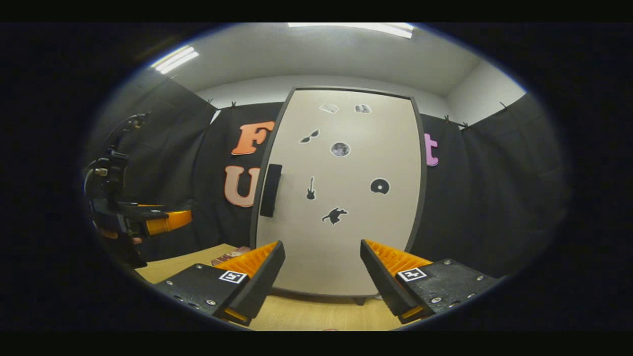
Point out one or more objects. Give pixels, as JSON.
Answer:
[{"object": "black upright handle", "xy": [270, 189]}, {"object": "cabinet", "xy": [343, 197]}]

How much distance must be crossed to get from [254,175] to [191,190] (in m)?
0.59

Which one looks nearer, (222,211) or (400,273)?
(400,273)

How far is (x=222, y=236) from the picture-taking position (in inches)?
35.59

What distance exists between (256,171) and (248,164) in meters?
0.08

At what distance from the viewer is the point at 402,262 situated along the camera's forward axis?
81mm

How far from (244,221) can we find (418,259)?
40.57 inches

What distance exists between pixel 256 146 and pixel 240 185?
28.2 cm

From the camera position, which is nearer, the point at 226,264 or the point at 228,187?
the point at 226,264

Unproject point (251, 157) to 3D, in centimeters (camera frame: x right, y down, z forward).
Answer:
(-38.5, -14.4, 84.5)

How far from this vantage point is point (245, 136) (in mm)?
834

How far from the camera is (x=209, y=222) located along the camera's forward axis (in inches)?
34.77

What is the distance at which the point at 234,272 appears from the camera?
65mm

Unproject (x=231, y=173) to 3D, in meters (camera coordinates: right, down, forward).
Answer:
(-0.530, -0.040, 0.837)

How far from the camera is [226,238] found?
0.90 m

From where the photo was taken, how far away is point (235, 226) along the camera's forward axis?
2.972ft

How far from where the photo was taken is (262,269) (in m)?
0.08
